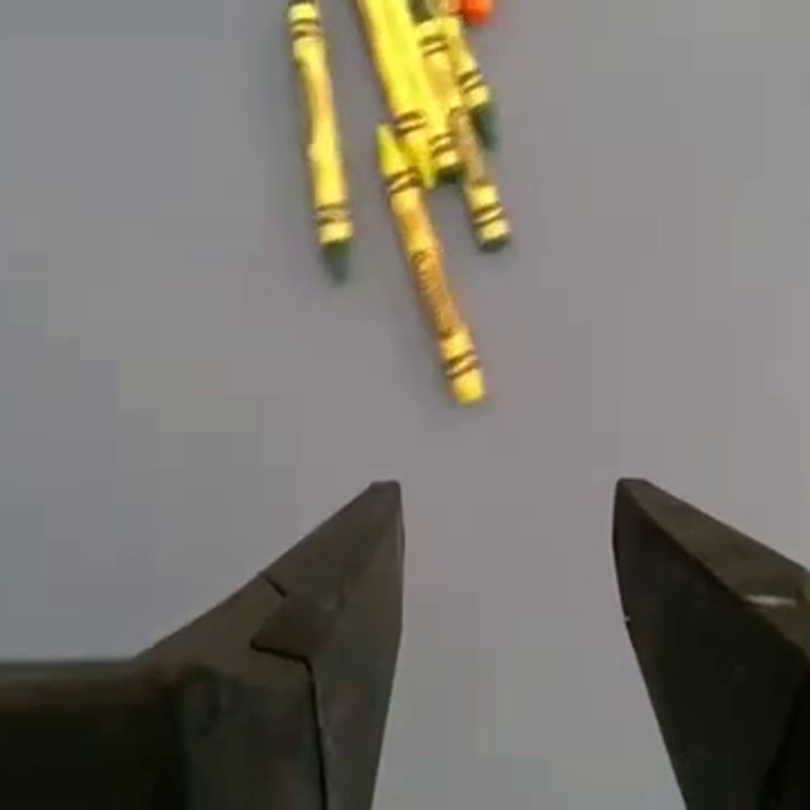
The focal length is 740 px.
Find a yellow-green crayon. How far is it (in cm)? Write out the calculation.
Location: (403, 183)
Edge pixels: (382, 126), (473, 402)
Size in the image = sqrt((473 - 382)^2 + (402 - 126)^2) = 291 px
True size ≈ 9.2 cm
Depth = focal length * true size / size in the image = 740 * 9.2 / 291 = 23.4 cm
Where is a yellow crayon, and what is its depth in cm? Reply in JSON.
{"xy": [408, 120], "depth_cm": 23.4}
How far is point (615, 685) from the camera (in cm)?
23.6
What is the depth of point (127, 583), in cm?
18.7
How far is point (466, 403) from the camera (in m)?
0.233
